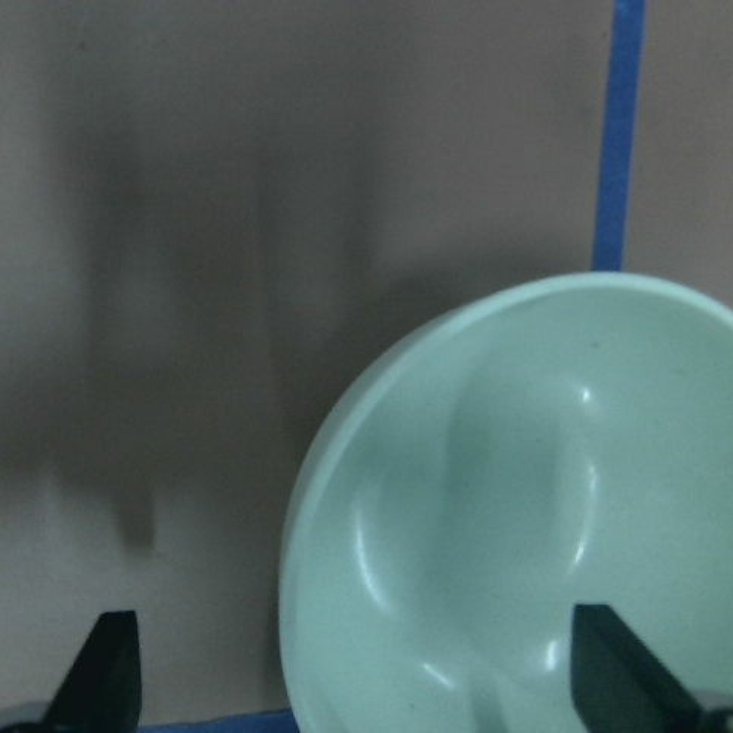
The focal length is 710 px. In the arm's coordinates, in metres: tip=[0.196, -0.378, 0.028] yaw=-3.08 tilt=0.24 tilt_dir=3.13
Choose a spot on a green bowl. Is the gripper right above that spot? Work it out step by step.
Green bowl: at (564, 443)
Spot straight below the gripper: (332, 595)
Offset right in the image ≈ 0.073 m
Offset up in the image ≈ 0.030 m
Image right, in the arm's axes = (cos(yaw), sin(yaw)) = (cos(-3.08), sin(-3.08)) = (-0.998, -0.062)
Image up, in the arm's axes = (-sin(yaw), cos(yaw)) = (0.062, -0.998)
Move = offset right * image right + offset up * image up = 0.073 * (-0.998, -0.062) + 0.030 * (0.062, -0.998) = (-0.071, -0.034) m
New position = tip + move = (0.196, -0.378) + (-0.071, -0.034) = (0.125, -0.412) m
Length of the move = sqrt((-0.071)^2 + (-0.034)^2) = 0.079 m
Lined up (within 0.02 m)? 0.079 >= 0.02, so no
